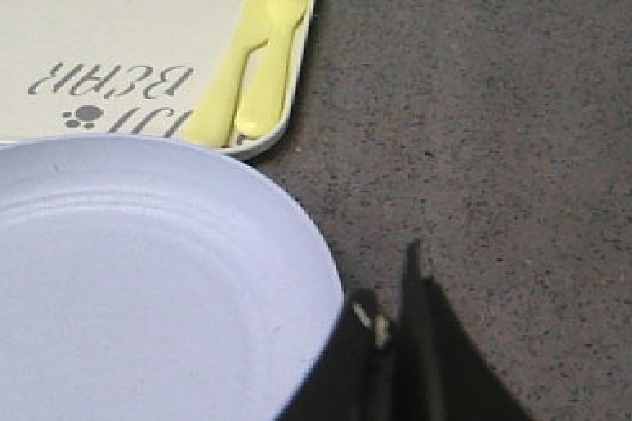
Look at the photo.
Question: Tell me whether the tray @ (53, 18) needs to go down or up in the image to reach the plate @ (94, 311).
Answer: down

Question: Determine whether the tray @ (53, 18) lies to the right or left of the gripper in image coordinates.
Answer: left

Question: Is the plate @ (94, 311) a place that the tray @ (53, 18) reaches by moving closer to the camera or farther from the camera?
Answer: closer

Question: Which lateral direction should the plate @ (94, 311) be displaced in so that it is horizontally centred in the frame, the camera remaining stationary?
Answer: right

